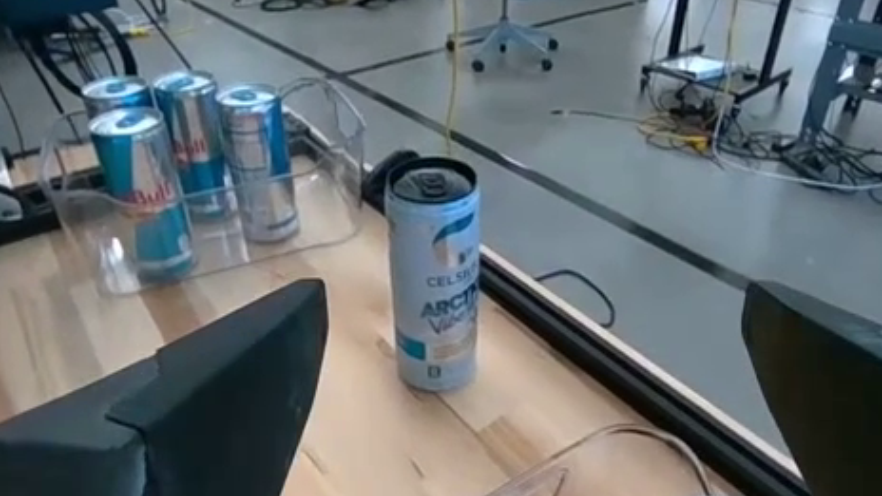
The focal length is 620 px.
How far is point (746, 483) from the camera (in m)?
0.373
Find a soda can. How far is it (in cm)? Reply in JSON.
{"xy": [432, 198], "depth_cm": 35.8}
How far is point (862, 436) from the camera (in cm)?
7.8
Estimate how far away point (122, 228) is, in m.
0.494
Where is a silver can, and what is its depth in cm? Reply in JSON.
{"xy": [253, 141], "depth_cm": 52.7}
